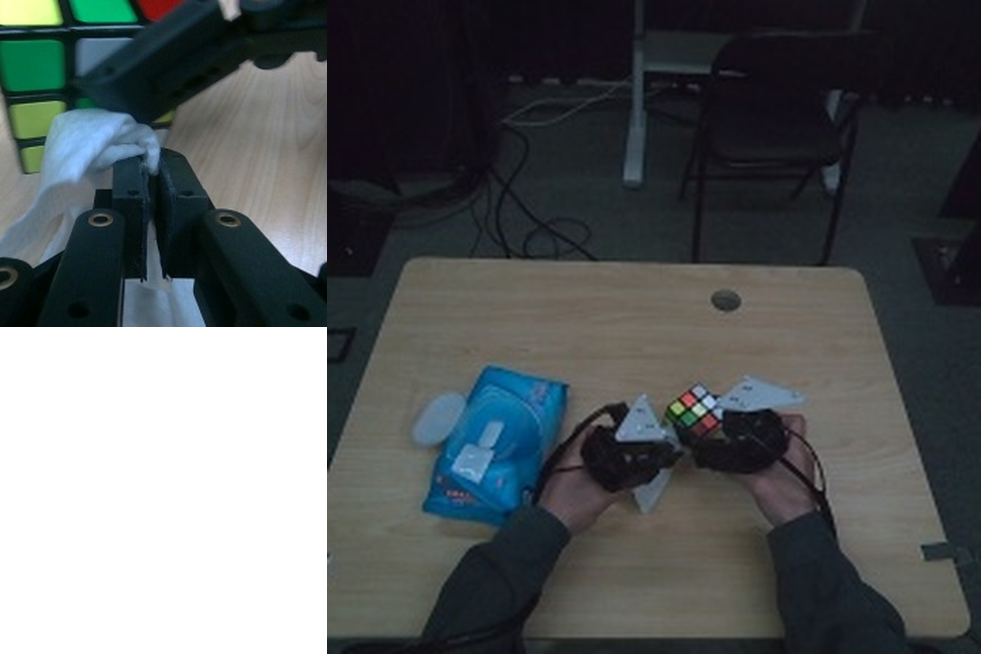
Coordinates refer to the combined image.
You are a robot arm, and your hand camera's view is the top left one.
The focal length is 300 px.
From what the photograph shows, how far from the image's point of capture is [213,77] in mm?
74

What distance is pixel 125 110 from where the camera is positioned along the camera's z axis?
73mm

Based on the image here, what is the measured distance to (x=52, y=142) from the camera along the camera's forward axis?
7.3 centimetres

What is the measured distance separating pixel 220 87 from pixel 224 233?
0.178 meters

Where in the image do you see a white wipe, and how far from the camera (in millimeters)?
(94, 140), 72 millimeters

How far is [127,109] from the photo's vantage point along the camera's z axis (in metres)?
0.079

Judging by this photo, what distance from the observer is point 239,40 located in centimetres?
6.9

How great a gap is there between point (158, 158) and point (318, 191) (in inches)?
5.31

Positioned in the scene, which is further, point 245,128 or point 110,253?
point 245,128

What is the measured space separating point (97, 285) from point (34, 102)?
0.051 metres

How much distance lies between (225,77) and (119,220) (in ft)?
0.143

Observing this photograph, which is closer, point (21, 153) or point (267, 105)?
point (21, 153)

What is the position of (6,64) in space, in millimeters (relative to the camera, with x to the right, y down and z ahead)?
(-37, -23, 65)

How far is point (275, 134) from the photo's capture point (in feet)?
0.690

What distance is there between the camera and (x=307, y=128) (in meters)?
0.217

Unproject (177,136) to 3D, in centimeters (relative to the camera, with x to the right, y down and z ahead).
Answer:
(0.9, -1.7, 19.9)

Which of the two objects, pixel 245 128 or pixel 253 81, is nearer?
pixel 245 128

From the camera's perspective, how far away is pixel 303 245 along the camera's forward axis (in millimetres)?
169
